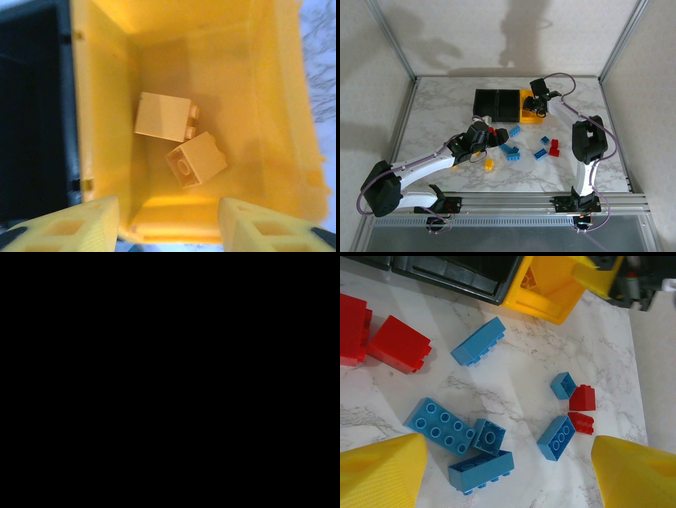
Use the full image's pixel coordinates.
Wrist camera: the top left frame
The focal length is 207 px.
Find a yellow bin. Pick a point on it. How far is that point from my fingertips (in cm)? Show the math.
Where the fingertips would meet: pixel (169, 207), depth ~ 9.3 cm
Yellow bin: pixel (262, 105), depth ~ 14.9 cm
Forward = object depth - fingertip depth = 14.9 - 9.3 = 5.6 cm
Right of the fingertips ~ 6.8 cm
Down from the fingertips ~ -5.2 cm
Straight-line distance = sqrt(forward**2 + right**2 + down**2) = sqrt(5.6**2 + 6.8**2 + (-5.2)**2) = 10.2 cm
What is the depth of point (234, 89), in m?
0.171
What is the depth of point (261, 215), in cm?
7.2
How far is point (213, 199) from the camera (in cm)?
16.8
